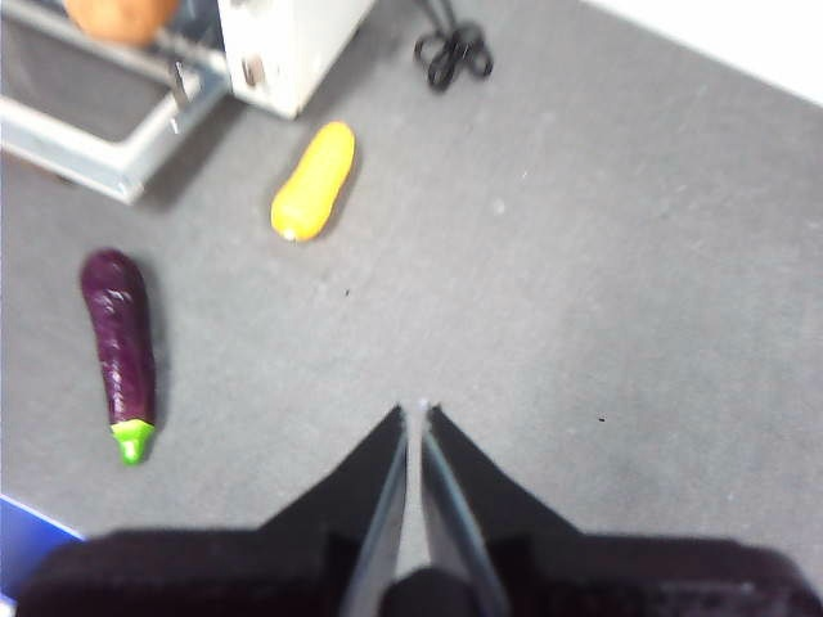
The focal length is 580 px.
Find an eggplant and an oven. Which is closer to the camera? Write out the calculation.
Eggplant: pixel (120, 350), depth ≈ 42.3 cm
Oven: pixel (289, 45), depth ≈ 47.5 cm
Compare the depths: 42.3 < 47.5
Closer: eggplant
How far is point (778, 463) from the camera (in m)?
0.512
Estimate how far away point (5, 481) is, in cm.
40.4
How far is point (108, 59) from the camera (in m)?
0.571
